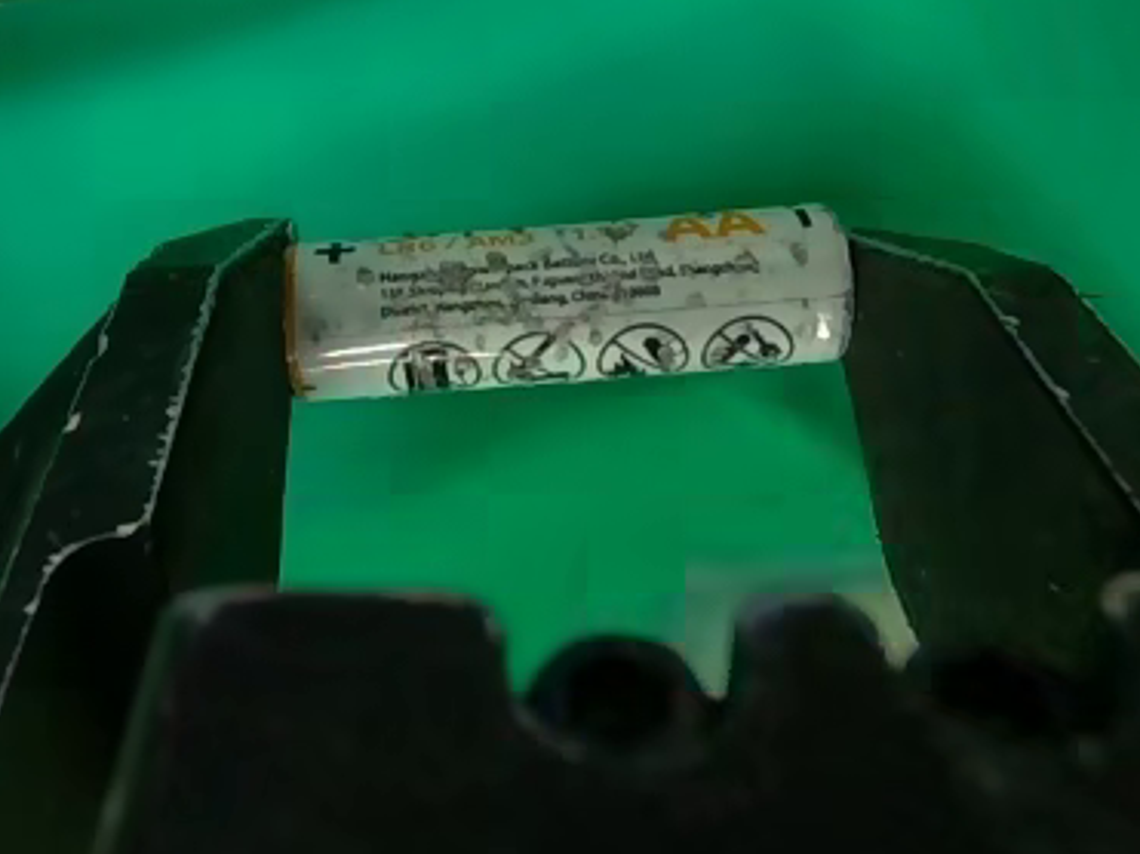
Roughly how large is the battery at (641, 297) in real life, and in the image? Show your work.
Real size ~ 4.8 cm
Edge pixels: (290, 325), (848, 281)
Size in pixels = sqrt((848 - 290)**2 + (325 - 281)**2) = 560 px
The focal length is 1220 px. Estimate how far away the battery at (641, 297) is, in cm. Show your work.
Depth = focal length * real size / size in pixels = 1220 * 4.8 / 560 = 10.5 cm
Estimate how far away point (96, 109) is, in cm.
14.6
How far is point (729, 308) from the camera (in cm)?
10.3
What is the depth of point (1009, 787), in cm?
5.1
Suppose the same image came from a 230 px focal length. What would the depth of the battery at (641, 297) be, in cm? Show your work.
Depth = focal length * real size / size in pixels = 230 * 4.8 / 560 = 2.0 cm
